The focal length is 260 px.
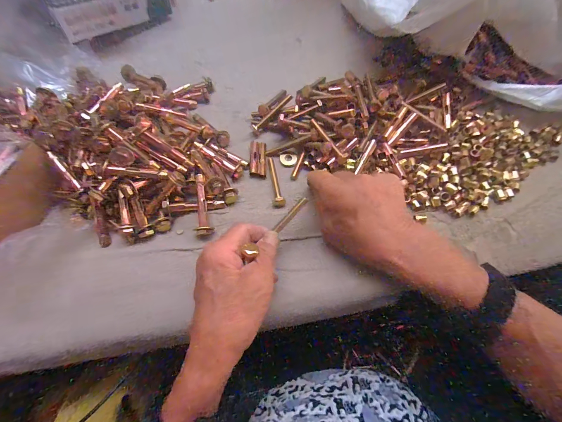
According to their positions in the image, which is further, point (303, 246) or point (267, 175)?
point (267, 175)

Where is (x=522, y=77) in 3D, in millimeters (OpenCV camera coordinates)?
(293, -162, 319)

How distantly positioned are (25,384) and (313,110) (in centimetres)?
41.0

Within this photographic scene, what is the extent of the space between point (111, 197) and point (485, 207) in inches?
15.04

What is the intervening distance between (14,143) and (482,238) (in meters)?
0.469

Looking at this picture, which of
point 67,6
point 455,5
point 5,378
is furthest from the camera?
point 67,6

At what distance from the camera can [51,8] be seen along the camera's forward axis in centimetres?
33.7

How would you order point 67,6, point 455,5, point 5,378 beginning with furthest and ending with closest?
point 67,6 > point 455,5 > point 5,378

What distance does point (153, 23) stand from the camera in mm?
425

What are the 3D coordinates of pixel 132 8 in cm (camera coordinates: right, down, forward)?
(-22.2, -30.3, 39.4)

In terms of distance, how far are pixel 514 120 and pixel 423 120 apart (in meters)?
0.120

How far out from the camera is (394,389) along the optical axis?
28.6 cm

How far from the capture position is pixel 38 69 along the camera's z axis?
13.06 inches

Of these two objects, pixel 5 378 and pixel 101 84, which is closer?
pixel 5 378

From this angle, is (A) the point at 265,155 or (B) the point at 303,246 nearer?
(B) the point at 303,246

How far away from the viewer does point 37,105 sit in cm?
30.6

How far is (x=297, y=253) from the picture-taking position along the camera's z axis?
0.848 feet

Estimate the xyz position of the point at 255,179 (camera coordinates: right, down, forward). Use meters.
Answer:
(-0.029, -0.037, 0.307)

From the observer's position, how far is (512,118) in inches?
12.22

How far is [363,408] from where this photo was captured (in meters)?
0.262

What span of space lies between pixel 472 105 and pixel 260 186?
284mm

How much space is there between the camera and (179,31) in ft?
1.407

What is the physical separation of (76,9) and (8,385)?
44.4cm
